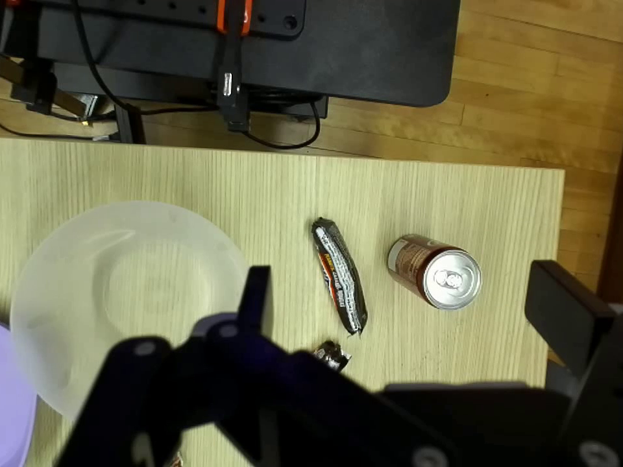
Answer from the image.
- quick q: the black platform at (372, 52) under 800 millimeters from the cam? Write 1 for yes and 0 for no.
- 1
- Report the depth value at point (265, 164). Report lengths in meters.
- Point (265, 164) sits about 0.478 meters away.
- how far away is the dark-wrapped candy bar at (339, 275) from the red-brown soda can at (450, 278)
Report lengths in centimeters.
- Just about 11.2 centimeters.
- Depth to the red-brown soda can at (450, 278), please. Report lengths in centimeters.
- The red-brown soda can at (450, 278) sits about 41.3 centimeters away.
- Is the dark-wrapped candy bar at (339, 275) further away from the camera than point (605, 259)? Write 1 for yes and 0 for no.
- 0
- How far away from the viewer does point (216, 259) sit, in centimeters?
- The depth is 48.0 centimeters.
